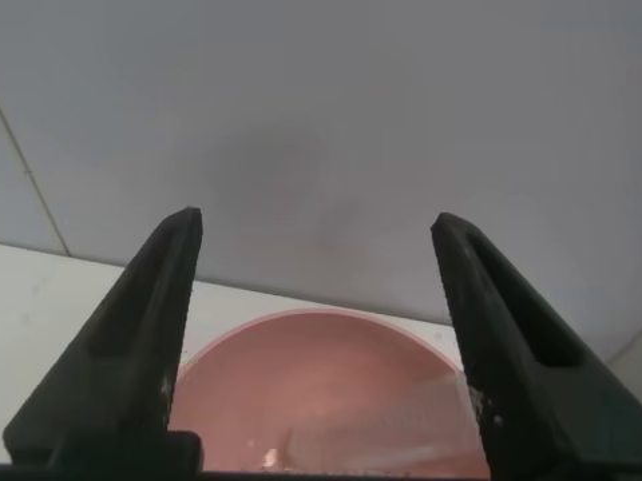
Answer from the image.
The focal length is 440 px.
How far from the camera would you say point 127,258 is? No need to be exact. 31 cm
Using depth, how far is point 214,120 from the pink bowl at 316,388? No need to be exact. 15 cm
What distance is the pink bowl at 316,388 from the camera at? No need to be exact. 22 cm
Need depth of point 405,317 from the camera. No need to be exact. 31 cm
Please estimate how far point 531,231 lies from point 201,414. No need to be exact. 20 cm
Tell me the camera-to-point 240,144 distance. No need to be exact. 23 cm
